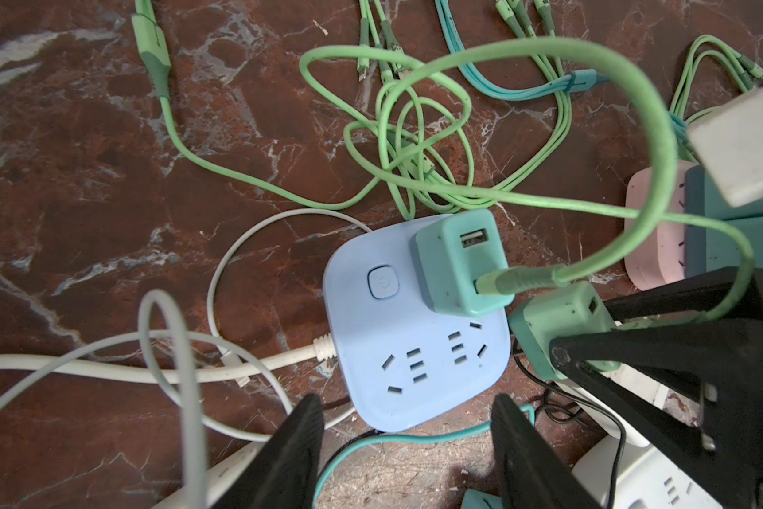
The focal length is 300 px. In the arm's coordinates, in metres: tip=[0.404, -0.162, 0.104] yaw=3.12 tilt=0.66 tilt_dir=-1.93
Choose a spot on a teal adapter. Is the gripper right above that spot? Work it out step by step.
Teal adapter: at (458, 249)
Where the gripper would land: (374, 367)
Error right in the image ≈ 0.026 m
Error up in the image ≈ 0.051 m
Image right, in the arm's axes = (cos(yaw), sin(yaw)) = (cos(3.12), sin(3.12)) = (-1.000, 0.022)
Image up, in the arm's axes = (-sin(yaw), cos(yaw)) = (-0.022, -1.000)
Move = error right * image right + error up * image up = 0.026 * (-1.000, 0.022) + 0.051 * (-0.022, -1.000) = (-0.027, -0.050) m
Goal = tip + move = (0.404, -0.162) + (-0.027, -0.050) = (0.377, -0.212) m
Distance to move = sqrt((-0.027)^2 + (-0.050)^2) = 0.057 m
Lined up (within 0.02 m)? 0.057 >= 0.02, so no
